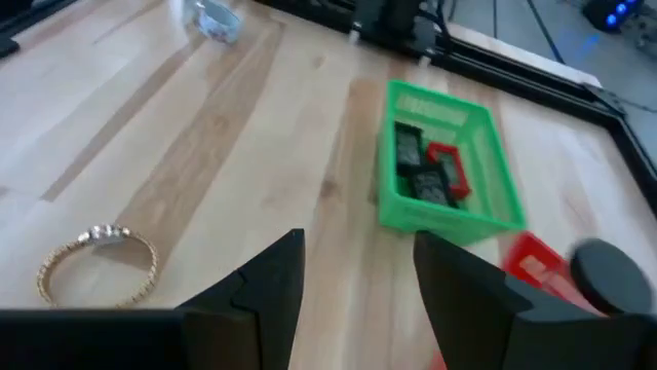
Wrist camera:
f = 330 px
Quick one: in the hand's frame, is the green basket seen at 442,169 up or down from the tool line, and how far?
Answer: 3.8 cm down.
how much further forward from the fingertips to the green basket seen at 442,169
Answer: 20.1 cm.
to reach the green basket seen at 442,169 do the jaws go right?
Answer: Yep.
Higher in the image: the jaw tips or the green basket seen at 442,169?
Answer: The green basket seen at 442,169.
